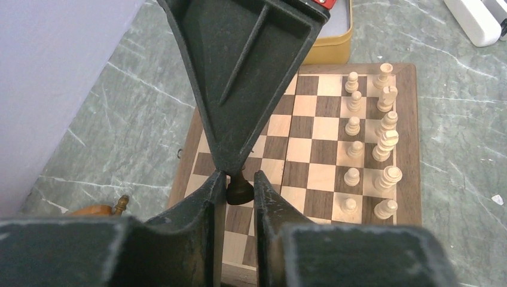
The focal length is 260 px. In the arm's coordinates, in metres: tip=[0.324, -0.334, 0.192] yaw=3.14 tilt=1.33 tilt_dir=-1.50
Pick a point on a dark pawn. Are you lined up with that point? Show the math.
Dark pawn: pixel (240, 188)
Spot straight below the gripper: (242, 175)
Gap right in the image ~ 0.002 m
Gap up in the image ~ -0.010 m
Image right, in the arm's axes = (cos(yaw), sin(yaw)) = (cos(3.14), sin(3.14)) = (-1.000, 0.002)
Image up, in the arm's axes = (-sin(yaw), cos(yaw)) = (-0.002, -1.000)
Move = gap right * image right + gap up * image up = 0.002 * (-1.000, 0.002) + (-0.010) * (-0.002, -1.000) = (-0.002, 0.010) m
New position = tip + move = (0.324, -0.334) + (-0.002, 0.010) = (0.322, -0.324) m
Length of the move = sqrt((-0.002)**2 + 0.010**2) = 0.010 m
Lined up (within 0.02 m)? 0.010 < 0.02, so yes
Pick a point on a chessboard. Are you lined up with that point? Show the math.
Chessboard: pixel (298, 153)
Spot straight below the gripper: (242, 175)
Gap right in the image ~ 0.019 m
Gap up in the image ~ 0.075 m
Image right, in the arm's axes = (cos(yaw), sin(yaw)) = (cos(3.14), sin(3.14)) = (-1.000, 0.002)
Image up, in the arm's axes = (-sin(yaw), cos(yaw)) = (-0.002, -1.000)
Move = gap right * image right + gap up * image up = 0.019 * (-1.000, 0.002) + 0.075 * (-0.002, -1.000) = (-0.019, -0.075) m
New position = tip + move = (0.324, -0.334) + (-0.019, -0.075) = (0.305, -0.409) m
Length of the move = sqrt((-0.019)**2 + (-0.075)**2) = 0.077 m
Lined up (within 0.02 m)? 0.077 >= 0.02, so no
